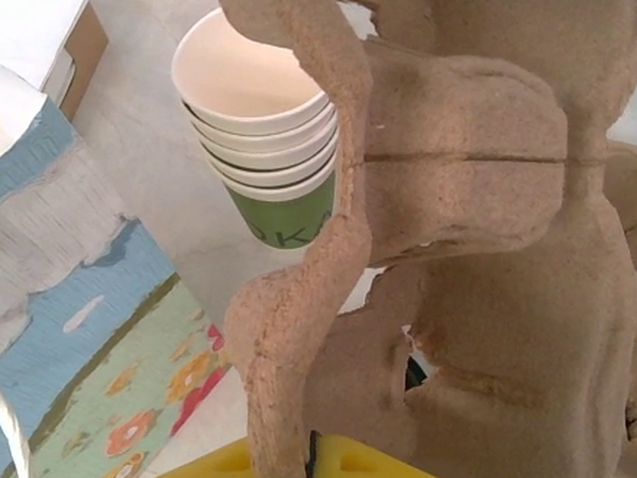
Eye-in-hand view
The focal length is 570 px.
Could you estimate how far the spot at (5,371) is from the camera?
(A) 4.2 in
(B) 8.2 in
B
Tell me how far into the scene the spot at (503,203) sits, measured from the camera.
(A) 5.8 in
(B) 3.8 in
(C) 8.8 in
B
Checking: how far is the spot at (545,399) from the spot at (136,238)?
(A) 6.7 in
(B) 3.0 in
A
